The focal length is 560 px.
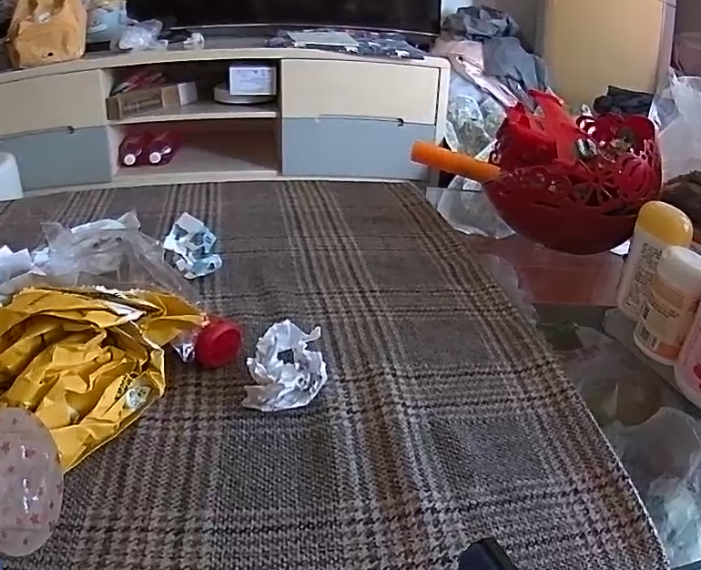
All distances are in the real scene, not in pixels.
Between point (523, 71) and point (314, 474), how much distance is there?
1.818 m

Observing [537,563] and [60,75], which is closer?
[537,563]

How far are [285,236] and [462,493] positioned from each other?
314 mm

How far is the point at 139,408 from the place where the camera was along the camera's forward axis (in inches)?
10.81

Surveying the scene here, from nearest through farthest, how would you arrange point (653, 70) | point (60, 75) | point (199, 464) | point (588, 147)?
1. point (199, 464)
2. point (588, 147)
3. point (60, 75)
4. point (653, 70)

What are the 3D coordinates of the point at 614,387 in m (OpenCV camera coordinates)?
(0.216, 0.070, 0.412)

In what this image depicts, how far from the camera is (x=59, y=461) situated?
21.1 centimetres

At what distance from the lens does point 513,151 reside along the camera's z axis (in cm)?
58.0

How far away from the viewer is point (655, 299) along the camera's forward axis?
407 mm

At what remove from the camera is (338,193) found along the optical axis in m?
0.635

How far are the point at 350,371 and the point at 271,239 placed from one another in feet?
0.659

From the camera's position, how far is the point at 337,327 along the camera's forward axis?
1.285 feet

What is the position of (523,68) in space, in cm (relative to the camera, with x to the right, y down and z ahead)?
(61.0, -74.6, 176.3)

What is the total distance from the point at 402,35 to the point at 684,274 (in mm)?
1738

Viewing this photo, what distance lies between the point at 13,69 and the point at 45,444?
1.623 m

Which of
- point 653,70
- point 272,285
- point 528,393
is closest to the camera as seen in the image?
point 528,393

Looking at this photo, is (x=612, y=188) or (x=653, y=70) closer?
(x=612, y=188)

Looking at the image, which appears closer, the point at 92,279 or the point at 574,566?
the point at 574,566

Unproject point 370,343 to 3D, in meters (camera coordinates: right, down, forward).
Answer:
(0.014, 0.039, 0.376)

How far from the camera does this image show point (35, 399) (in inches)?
9.08

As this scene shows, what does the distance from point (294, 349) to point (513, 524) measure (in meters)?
0.154

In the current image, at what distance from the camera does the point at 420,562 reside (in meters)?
0.230

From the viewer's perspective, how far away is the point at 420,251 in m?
0.515
